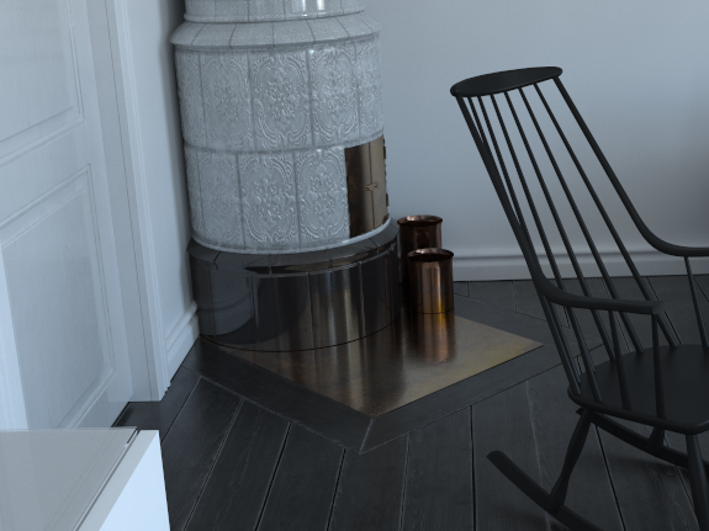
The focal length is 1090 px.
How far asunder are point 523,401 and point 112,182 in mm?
1353

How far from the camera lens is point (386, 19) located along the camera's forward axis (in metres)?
4.00

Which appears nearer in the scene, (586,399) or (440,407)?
(586,399)

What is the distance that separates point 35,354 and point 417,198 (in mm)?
1923

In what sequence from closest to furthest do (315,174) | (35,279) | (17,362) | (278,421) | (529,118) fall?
(17,362)
(35,279)
(278,421)
(315,174)
(529,118)

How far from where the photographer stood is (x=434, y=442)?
9.76 ft

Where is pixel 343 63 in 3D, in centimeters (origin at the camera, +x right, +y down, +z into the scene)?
(-4, -65, 349)

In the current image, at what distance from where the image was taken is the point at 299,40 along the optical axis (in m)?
3.38

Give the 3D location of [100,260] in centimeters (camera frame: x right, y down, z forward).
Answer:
(-71, -2, 309)

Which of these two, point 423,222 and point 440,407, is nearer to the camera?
point 440,407

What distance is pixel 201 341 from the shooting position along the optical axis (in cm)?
381

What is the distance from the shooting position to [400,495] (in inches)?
107

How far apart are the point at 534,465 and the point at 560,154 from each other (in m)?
1.61

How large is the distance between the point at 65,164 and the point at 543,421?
1472mm

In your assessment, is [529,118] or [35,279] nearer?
[35,279]

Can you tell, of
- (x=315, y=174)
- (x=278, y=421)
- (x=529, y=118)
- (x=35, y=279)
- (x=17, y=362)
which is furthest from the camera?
(x=529, y=118)

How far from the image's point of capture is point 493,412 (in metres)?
3.13

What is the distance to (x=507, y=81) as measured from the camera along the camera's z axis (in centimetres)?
266

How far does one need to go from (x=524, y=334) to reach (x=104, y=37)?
168 cm

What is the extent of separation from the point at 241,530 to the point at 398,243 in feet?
6.05

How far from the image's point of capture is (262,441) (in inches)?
120

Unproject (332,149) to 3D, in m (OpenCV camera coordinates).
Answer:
(-0.07, -0.38, 3.54)

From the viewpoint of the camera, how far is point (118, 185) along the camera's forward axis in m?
3.16
